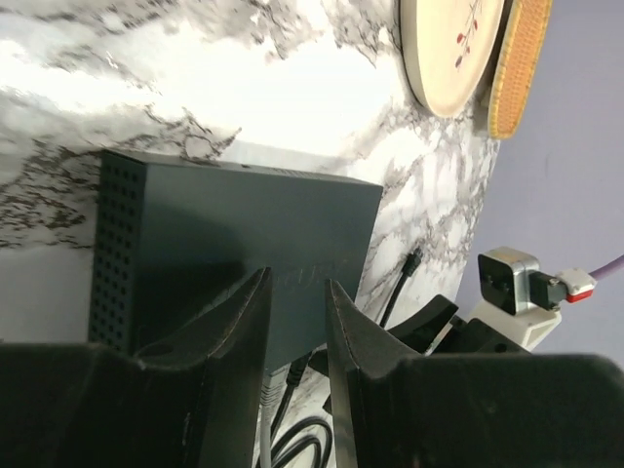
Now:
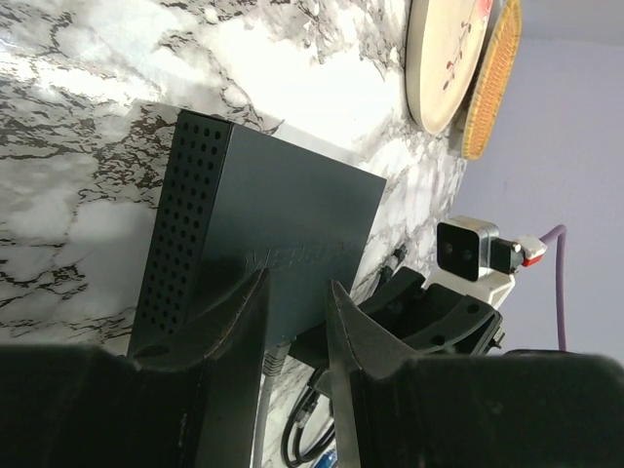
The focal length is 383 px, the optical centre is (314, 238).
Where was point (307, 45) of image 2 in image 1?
[259, 40]
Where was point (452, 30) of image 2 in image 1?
[459, 1]
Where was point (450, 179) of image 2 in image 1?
[481, 162]
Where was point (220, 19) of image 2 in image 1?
[128, 25]
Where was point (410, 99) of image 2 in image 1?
[413, 83]
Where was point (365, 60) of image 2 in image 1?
[344, 47]
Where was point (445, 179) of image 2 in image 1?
[473, 163]
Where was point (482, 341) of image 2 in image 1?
hidden
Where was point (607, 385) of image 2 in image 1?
on the gripper
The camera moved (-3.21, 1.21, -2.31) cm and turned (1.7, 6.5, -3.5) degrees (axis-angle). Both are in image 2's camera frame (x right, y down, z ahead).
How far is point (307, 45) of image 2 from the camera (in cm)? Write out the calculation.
Match in image 1: (259, 40)
Lens distortion: small
With the camera's turn undone = (259, 40) rotated by (-1.7, -6.5, 3.5) degrees = (227, 46)
Disparity in x = 227 - 307 = -80 px
Pixels from centre = 227 - 314 = -87 px
Depth = (focal length * move right - pixels from centre * move ahead) / disparity = (383 * (-3.21) - (-87) * (-2.31)) / (-80) = (-1229.43 - 200.97) / (-80) = -1430.4 / (-80) = 17.9 cm
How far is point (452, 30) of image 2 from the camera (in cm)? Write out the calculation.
Match in image 1: (459, 1)
Lens distortion: small
With the camera's turn undone = (459, 1) rotated by (-1.7, -6.5, 3.5) degrees = (422, 32)
Disparity in x = 422 - 452 = -30 px
Pixels from centre = 422 - 314 = 108 px
Depth = (focal length * move right - pixels from centre * move ahead) / disparity = (383 * (-3.21) - 108 * (-2.31)) / (-30) = (-1229.43 - (-249.48)) / (-30) = -979.95 / (-30) = 32.7 cm
